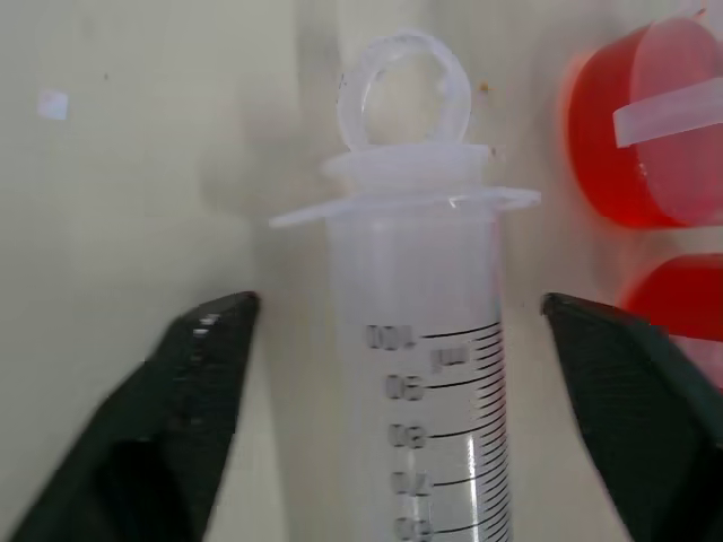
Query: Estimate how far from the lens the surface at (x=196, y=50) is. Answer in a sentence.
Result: From the lens, the surface at (x=196, y=50) is about 0.093 m away.
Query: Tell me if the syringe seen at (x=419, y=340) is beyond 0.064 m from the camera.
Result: yes
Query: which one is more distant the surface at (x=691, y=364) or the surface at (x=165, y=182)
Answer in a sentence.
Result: Checking the surface at (x=691, y=364) against the surface at (x=165, y=182), the farther from the camera turns out to be the surface at (x=165, y=182).
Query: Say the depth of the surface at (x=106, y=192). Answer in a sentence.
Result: From the lens, the surface at (x=106, y=192) is about 0.086 m away.
